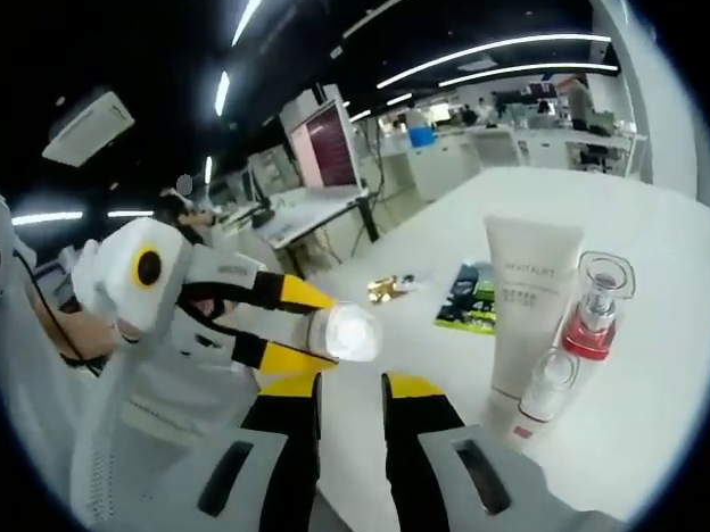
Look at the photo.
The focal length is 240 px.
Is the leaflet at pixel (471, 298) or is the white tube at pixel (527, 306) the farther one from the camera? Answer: the leaflet
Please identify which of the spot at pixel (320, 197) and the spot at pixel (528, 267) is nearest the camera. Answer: the spot at pixel (528, 267)
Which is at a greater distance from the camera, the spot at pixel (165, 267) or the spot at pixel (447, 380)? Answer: the spot at pixel (447, 380)
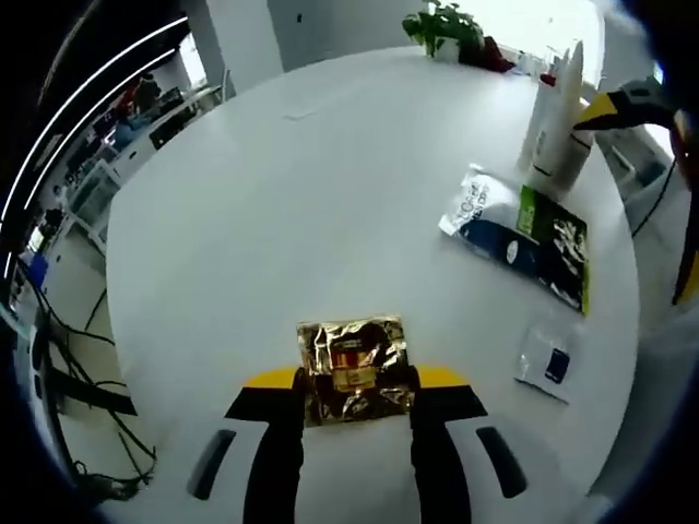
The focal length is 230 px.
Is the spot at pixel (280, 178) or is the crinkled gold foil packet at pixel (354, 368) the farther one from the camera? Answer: the spot at pixel (280, 178)
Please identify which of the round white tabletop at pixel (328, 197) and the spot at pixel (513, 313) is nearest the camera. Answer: the spot at pixel (513, 313)
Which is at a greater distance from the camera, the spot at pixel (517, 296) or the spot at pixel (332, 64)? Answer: the spot at pixel (332, 64)
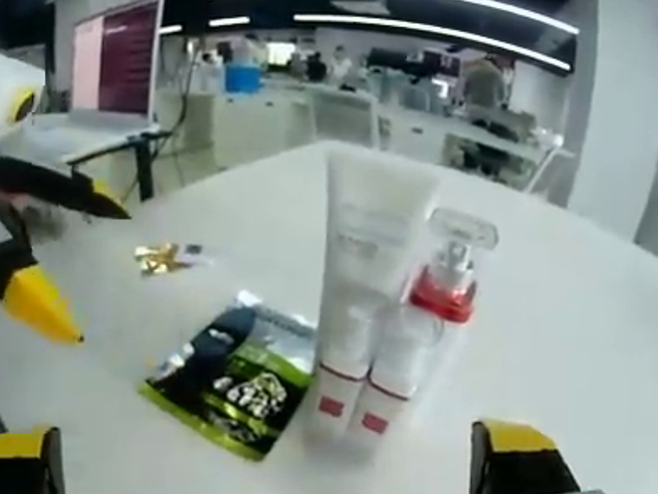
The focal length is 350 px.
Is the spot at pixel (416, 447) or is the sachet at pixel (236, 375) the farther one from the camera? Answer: the sachet at pixel (236, 375)
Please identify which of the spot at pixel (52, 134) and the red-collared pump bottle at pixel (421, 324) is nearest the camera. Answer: the red-collared pump bottle at pixel (421, 324)
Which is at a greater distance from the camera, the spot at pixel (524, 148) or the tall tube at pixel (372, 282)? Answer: the spot at pixel (524, 148)
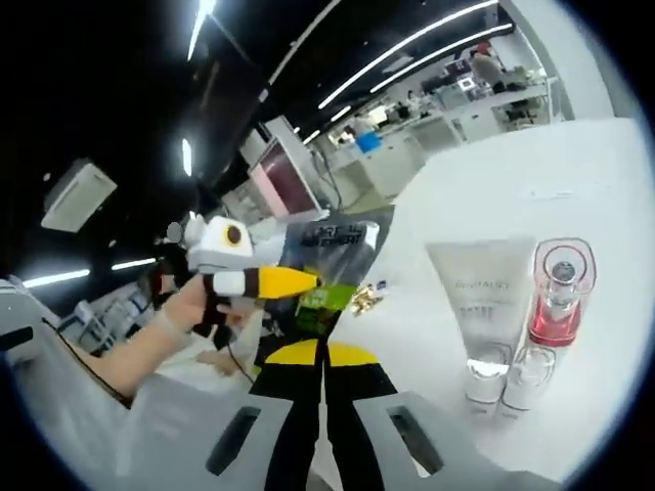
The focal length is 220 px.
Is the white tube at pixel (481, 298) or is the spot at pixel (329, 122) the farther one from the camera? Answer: the spot at pixel (329, 122)
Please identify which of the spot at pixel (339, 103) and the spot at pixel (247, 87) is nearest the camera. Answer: the spot at pixel (247, 87)
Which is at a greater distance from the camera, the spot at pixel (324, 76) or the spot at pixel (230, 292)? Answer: the spot at pixel (324, 76)
